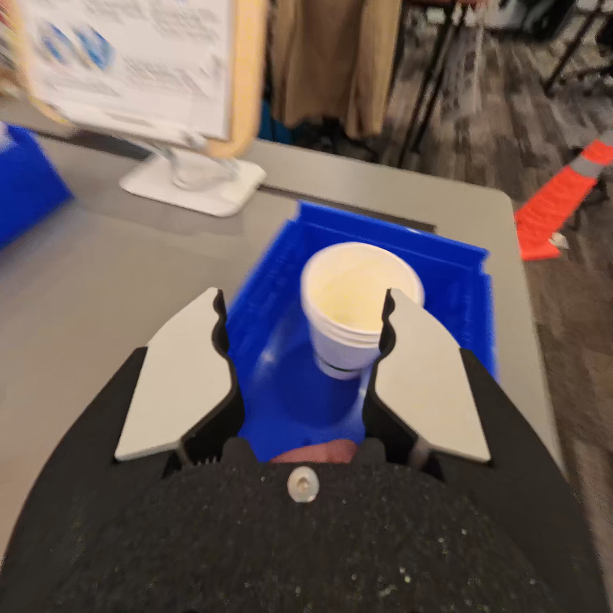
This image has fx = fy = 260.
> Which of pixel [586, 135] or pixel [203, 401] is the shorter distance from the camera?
pixel [203, 401]
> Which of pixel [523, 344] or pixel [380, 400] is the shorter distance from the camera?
pixel [380, 400]
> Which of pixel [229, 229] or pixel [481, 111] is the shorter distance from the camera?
pixel [229, 229]
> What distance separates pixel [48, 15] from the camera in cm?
31.0 cm
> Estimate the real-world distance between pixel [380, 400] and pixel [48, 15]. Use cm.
55.5 cm
